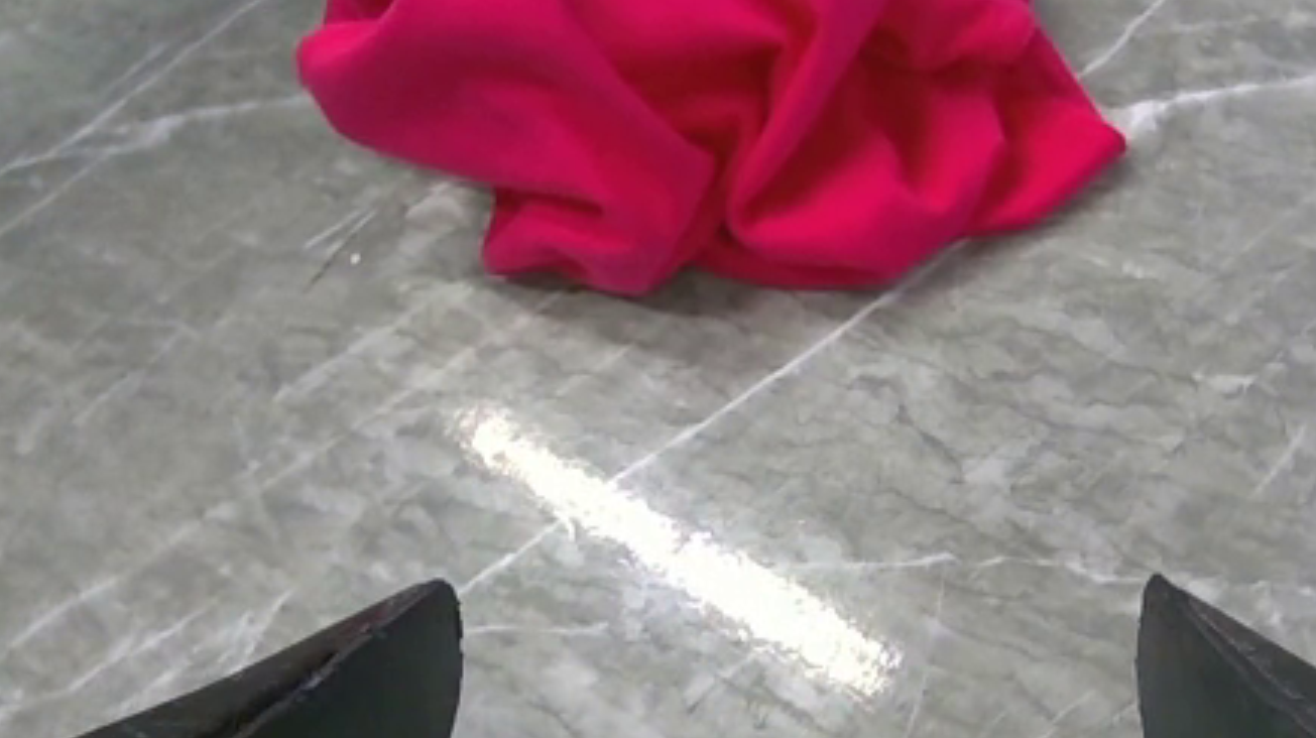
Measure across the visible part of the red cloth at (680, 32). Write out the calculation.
Physical size ≈ 22.4 cm
Opposite edges: (303, 43), (1035, 23)
Size in the image = √((1035 − 303)² + (43 − 23)²) = 732 px
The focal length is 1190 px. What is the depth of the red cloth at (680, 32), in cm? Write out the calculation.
Distance = focal length × physical size ÷ size in the image = 1190 × 22.4 ÷ 732 = 36.4 cm
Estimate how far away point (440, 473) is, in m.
0.391
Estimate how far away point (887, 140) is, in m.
0.371
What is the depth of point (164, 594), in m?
0.390
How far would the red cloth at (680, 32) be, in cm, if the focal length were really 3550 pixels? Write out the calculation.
Distance = focal length × physical size ÷ size in the image = 3550 × 22.4 ÷ 732 = 108.6 cm
